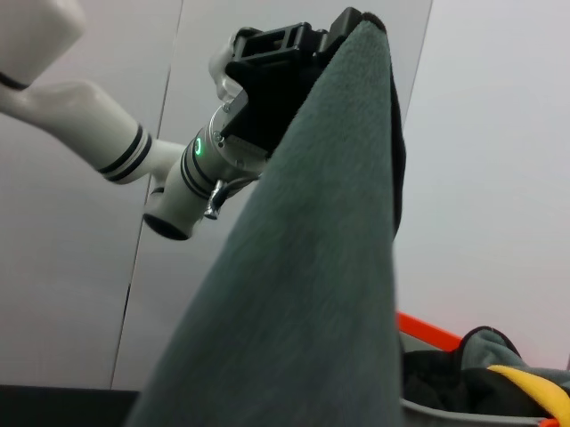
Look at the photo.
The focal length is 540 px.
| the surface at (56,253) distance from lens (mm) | 744 |
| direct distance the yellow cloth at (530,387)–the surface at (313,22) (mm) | 616 |
